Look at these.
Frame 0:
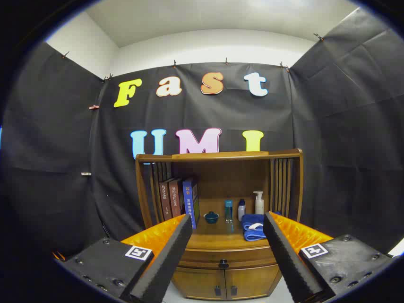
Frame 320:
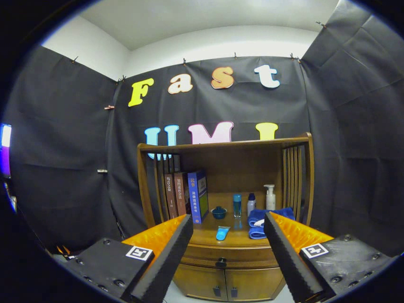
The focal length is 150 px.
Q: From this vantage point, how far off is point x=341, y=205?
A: 0.61 metres
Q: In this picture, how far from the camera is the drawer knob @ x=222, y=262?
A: 0.38 metres
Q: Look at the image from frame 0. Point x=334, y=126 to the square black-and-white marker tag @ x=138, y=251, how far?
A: 1.14 metres
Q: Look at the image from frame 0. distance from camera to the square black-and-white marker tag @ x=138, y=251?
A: 0.06 metres
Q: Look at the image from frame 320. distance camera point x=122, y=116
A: 1.38 metres
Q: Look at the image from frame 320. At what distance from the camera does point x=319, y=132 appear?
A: 0.89 metres
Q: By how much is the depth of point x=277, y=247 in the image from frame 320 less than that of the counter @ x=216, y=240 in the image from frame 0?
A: 0.45 metres
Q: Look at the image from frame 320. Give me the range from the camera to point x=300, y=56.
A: 1.07 metres
